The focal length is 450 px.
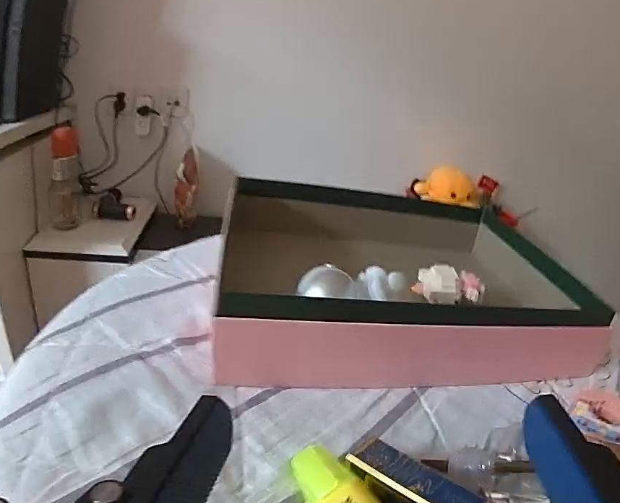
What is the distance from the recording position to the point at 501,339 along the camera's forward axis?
0.258 m

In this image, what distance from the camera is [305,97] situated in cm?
129.0

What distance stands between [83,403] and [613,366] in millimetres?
385

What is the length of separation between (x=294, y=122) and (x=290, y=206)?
0.935 meters

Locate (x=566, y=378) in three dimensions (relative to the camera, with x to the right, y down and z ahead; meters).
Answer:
(0.189, 0.094, 0.283)

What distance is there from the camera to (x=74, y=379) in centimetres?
21.9

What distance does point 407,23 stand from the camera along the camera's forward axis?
1.235 m

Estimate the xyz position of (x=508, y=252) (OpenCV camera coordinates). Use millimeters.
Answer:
(201, 0, 423)

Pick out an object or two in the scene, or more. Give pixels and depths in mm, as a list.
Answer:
- blue-and-gold box (427, 489): 160 mm

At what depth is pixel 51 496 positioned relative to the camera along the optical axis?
0.484 feet

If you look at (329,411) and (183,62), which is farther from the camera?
(183,62)

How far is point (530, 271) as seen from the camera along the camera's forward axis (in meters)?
0.382

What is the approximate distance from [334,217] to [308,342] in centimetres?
23.6

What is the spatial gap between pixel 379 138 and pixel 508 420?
1.227m

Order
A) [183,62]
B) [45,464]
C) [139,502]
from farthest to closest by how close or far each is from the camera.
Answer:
[183,62]
[45,464]
[139,502]

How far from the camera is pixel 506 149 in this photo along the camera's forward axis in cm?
143.8

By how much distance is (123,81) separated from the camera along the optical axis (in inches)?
46.82

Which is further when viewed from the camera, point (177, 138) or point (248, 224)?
point (177, 138)
